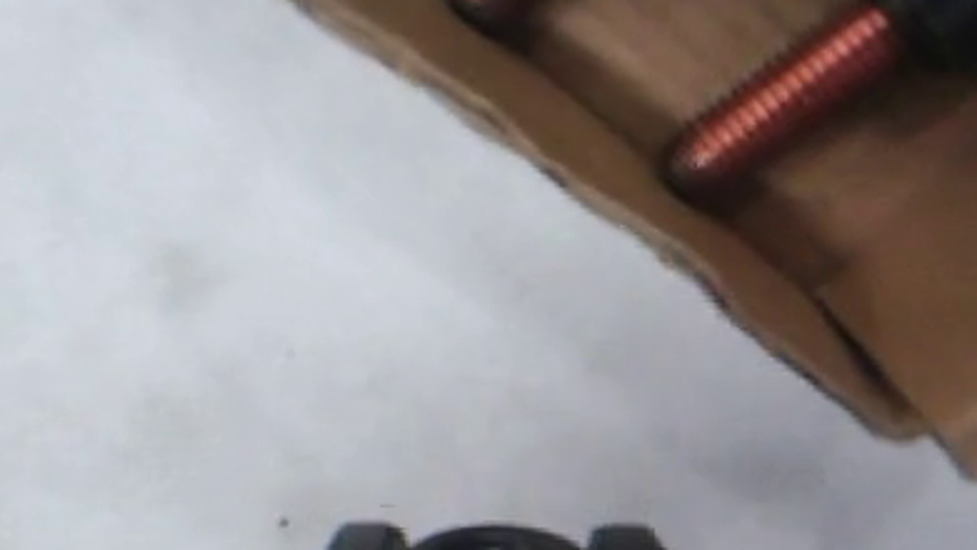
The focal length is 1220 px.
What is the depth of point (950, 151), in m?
0.145
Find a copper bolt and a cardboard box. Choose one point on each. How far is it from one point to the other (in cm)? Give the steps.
Copper bolt: at (858, 51), depth ≈ 13.4 cm
Cardboard box: at (953, 258), depth ≈ 13.0 cm
Difference in the image plane ≈ 2.4 cm
Depth difference = 13.4 − 13.0 = 0.4 cm
Straight-line distance = √(difference in the image plane² + depth difference²) = √(2.4² + 0.4²) = 2.4 cm
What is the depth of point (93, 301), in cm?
16.3
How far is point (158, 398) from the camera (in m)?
0.165
